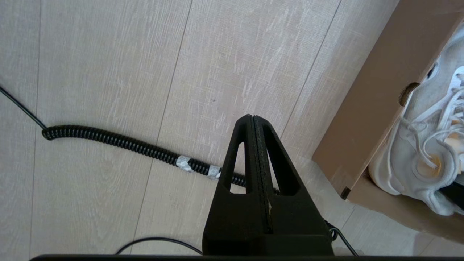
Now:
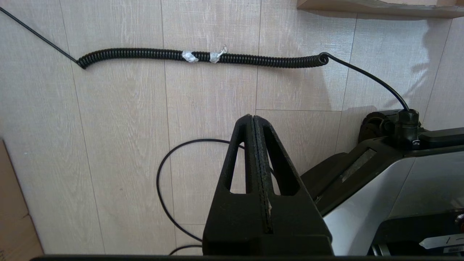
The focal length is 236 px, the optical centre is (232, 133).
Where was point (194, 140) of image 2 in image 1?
[165, 238]
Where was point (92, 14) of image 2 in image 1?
[77, 82]
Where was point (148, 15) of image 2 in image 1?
[147, 104]
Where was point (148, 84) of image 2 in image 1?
[127, 172]
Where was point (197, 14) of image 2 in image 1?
[207, 120]
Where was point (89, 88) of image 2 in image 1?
[53, 156]
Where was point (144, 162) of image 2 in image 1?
[100, 244]
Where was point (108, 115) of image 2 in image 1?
[70, 189]
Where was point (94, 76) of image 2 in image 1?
[62, 146]
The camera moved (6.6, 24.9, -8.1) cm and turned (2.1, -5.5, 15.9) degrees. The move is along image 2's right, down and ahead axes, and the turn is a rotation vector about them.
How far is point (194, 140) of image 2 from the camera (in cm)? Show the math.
Match in image 1: (165, 238)
Lens distortion: small
With the camera's turn undone = (165, 238) rotated by (-2.1, 5.5, -15.9) degrees = (220, 258)
Shift in y = 258 - 140 = 118 px
Pixels from centre = 258 - 133 = 125 px
Depth = (focal length · move down - pixels from centre · move ahead) / shift = (236 · 24.9 - 125 · (-8.1)) / 118 = (5876.4 - (-1012.5)) / 118 = 6888.9 / 118 = 58.4 cm
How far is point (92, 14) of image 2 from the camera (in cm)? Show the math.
Match in image 1: (77, 82)
Lens distortion: small
With the camera's turn undone = (77, 82) rotated by (-2.1, 5.5, -15.9) degrees = (102, 132)
Shift in y = 132 - 14 = 118 px
Pixels from centre = 132 - 133 = -1 px
Depth = (focal length · move down - pixels from centre · move ahead) / shift = (236 · 24.9 - (-1) · (-8.1)) / 118 = (5876.4 - 8.1) / 118 = 5868.3 / 118 = 49.7 cm
